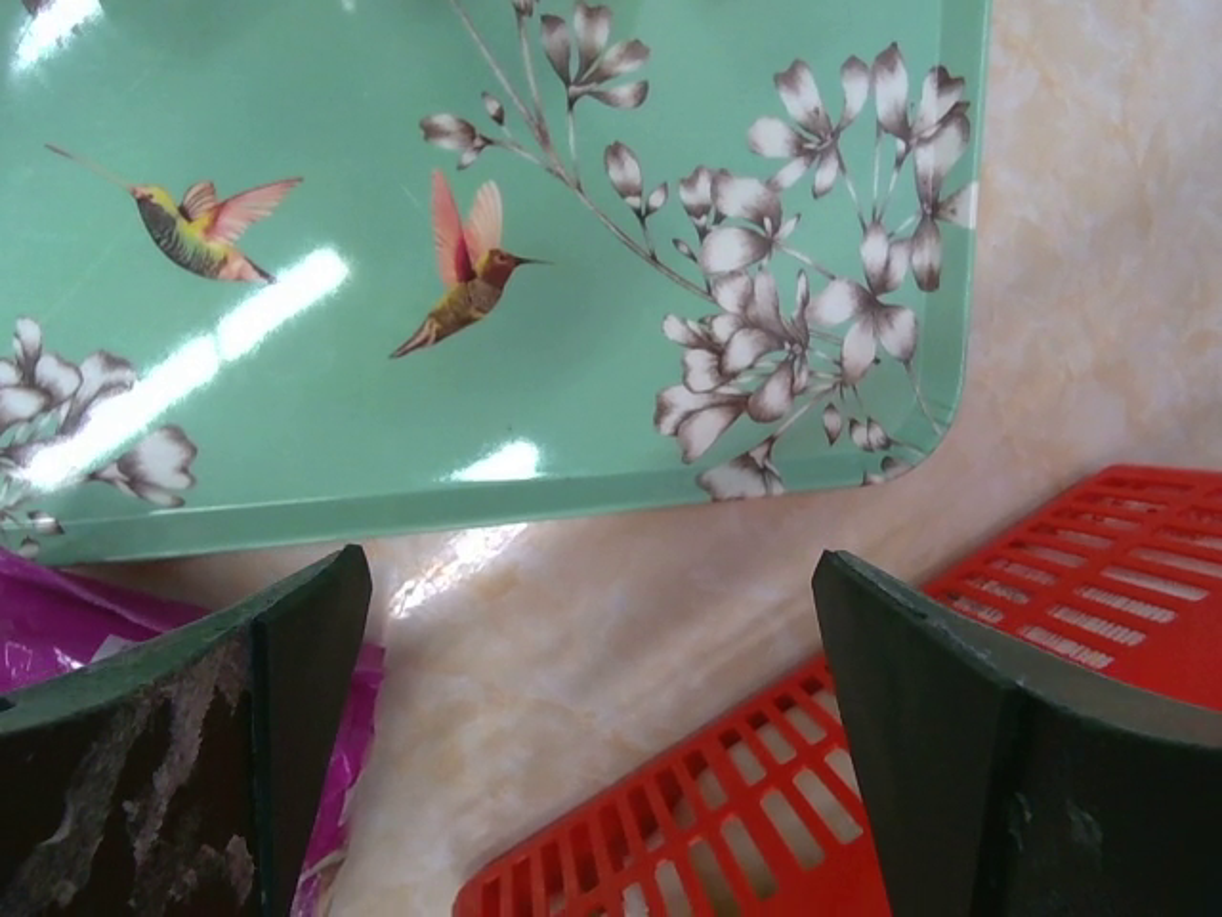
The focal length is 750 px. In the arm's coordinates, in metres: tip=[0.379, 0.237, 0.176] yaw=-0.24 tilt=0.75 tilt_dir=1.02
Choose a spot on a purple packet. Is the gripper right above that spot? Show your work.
Purple packet: at (65, 621)
Where the gripper would land: (490, 453)
Offset right in the image ≈ -0.134 m
Offset up in the image ≈ -0.041 m
Image right, in the arm's axes = (cos(yaw), sin(yaw)) = (cos(-0.24), sin(-0.24)) = (0.971, -0.238)
Image up, in the arm's axes = (-sin(yaw), cos(yaw)) = (0.238, 0.971)
Move = offset right · image right + offset up · image up = -0.134 · (0.971, -0.238) + (-0.041) · (0.238, 0.971) = (-0.140, -0.008) m
Goal = tip + move = (0.379, 0.237) + (-0.140, -0.008) = (0.239, 0.229) m
Distance to move = √((-0.140)² + (-0.008)²) = 0.140 m
Lined up (within 0.02 m)? 0.140 ≥ 0.02, so no
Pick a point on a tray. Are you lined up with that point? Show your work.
Tray: at (739, 180)
Where the gripper would land: (490, 453)
Offset right in the image ≈ 0.099 m
Offset up in the image ≈ 0.107 m
Image right, in the arm's axes = (cos(yaw), sin(yaw)) = (cos(-0.24), sin(-0.24)) = (0.971, -0.238)
Image up, in the arm's axes = (-sin(yaw), cos(yaw)) = (0.238, 0.971)
Move = offset right · image right + offset up · image up = 0.099 · (0.971, -0.238) + 0.107 · (0.238, 0.971) = (0.122, 0.080) m
Goal = tip + move = (0.379, 0.237) + (0.122, 0.080) = (0.501, 0.317) m
Distance to move = √(0.122² + 0.080²) = 0.146 m
Lined up (within 0.02 m)? 0.146 ≥ 0.02, so no
